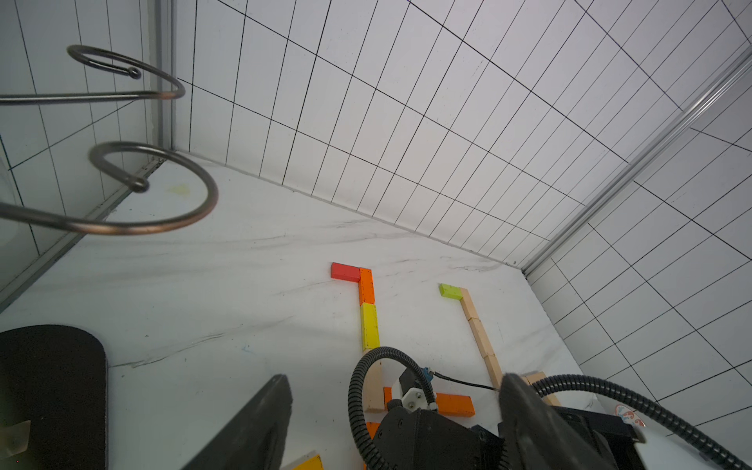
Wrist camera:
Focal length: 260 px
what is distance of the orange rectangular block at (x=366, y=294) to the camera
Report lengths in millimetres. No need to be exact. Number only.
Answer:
534
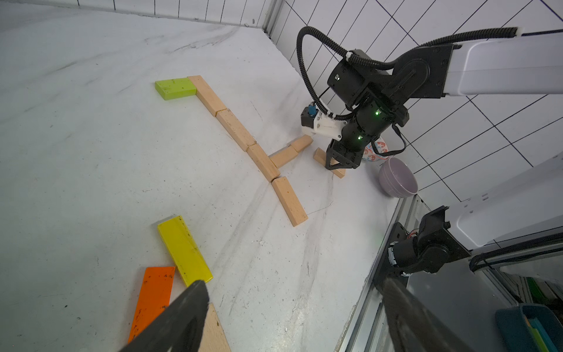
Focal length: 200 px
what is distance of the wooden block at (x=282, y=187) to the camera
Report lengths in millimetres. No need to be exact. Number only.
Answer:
371
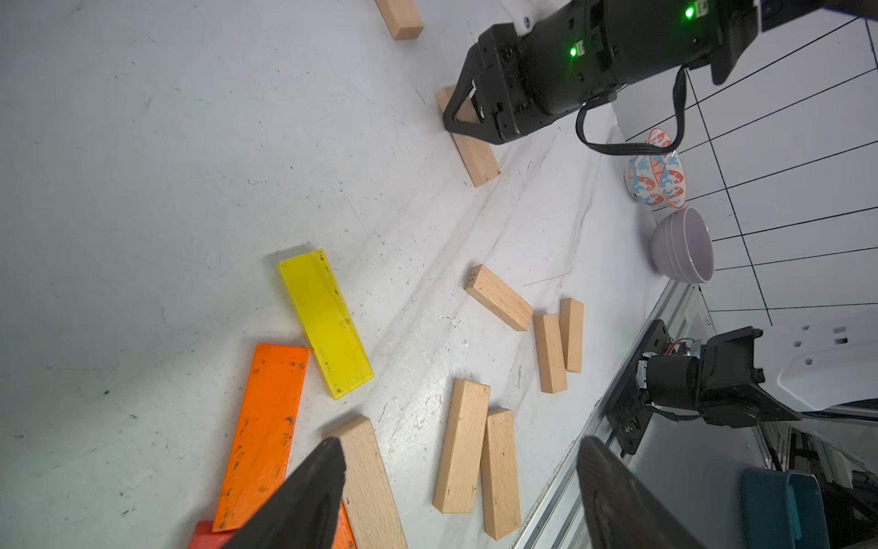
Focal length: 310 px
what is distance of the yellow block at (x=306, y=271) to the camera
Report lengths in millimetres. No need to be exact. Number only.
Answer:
197
